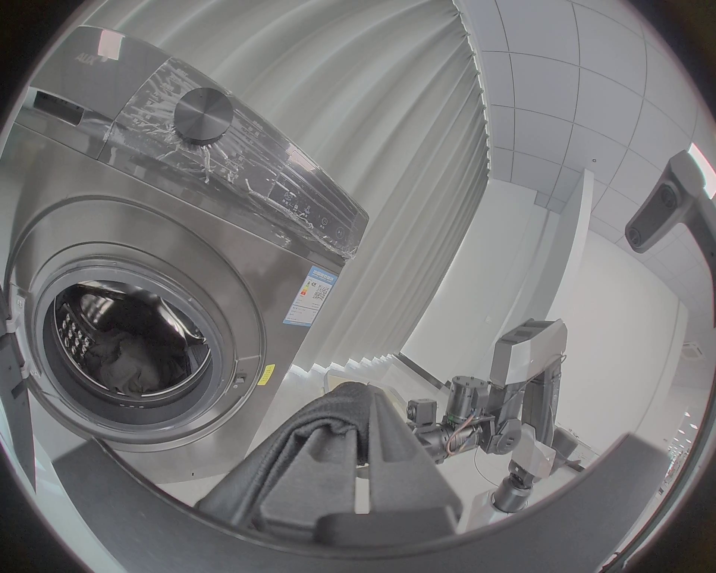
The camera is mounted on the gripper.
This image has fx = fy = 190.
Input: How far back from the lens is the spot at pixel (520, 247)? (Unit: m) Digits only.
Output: 1.93
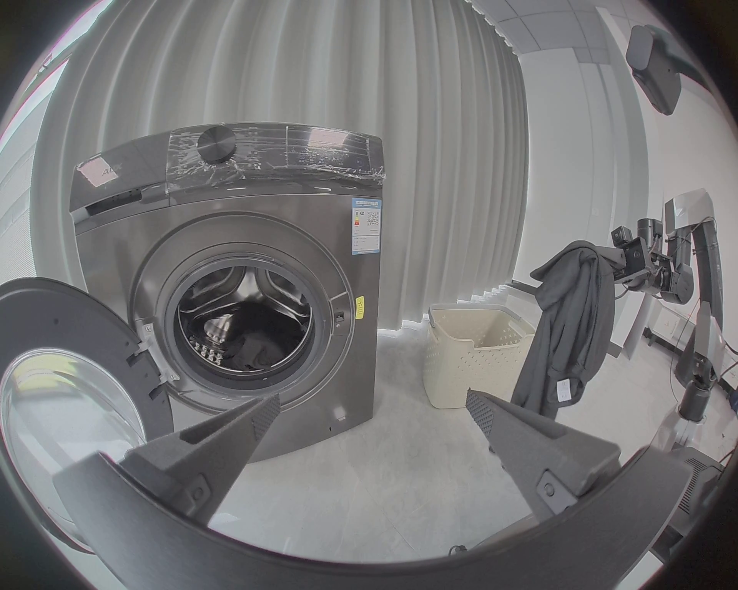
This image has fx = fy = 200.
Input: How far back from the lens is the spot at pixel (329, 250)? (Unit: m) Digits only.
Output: 0.36
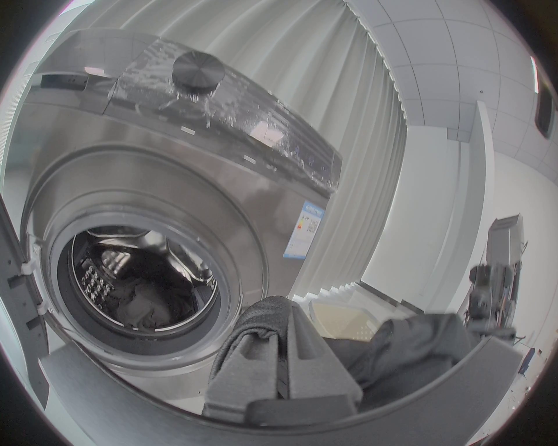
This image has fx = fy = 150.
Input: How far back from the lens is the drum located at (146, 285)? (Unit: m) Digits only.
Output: 0.29
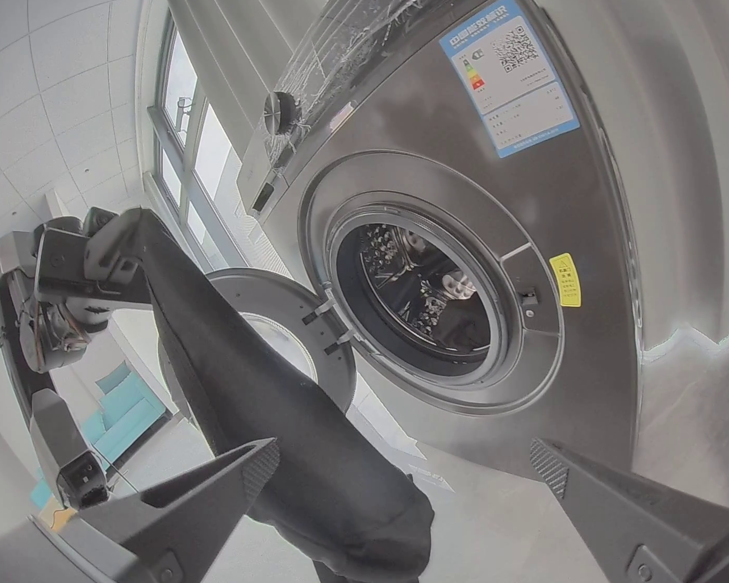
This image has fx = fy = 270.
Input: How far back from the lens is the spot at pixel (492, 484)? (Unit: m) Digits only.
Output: 0.47
